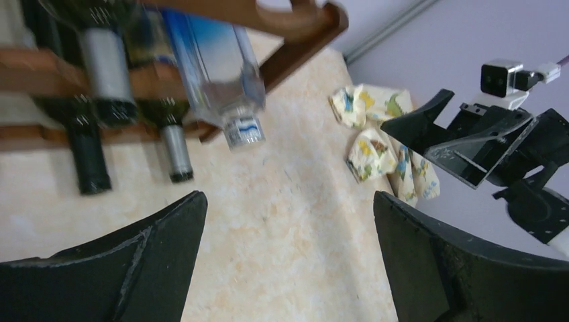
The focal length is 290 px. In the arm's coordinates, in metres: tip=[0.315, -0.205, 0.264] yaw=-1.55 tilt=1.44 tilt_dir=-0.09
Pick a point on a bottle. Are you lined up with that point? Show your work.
Bottle: at (218, 67)
Going straight down, the gripper lands at: (141, 267)
Error right in the image ≈ -0.023 m, after correcting for the viewing angle (in raw pixels, the point is right of the landing spot)
Error up in the image ≈ 0.140 m
Image right, in the arm's axes = (cos(yaw), sin(yaw)) = (cos(-1.55), sin(-1.55)) = (0.021, -1.000)
Image up, in the arm's axes = (-sin(yaw), cos(yaw)) = (1.000, 0.021)
Move = error right · image right + error up · image up = -0.023 · (0.021, -1.000) + 0.140 · (1.000, 0.021) = (0.140, 0.026) m
Target = tip + move = (0.315, -0.205) + (0.140, 0.026) = (0.455, -0.179) m
Length of the move = √(0.140² + 0.026²) = 0.142 m
Lined up (within 0.02 m)? 0.142 ≥ 0.02, so no
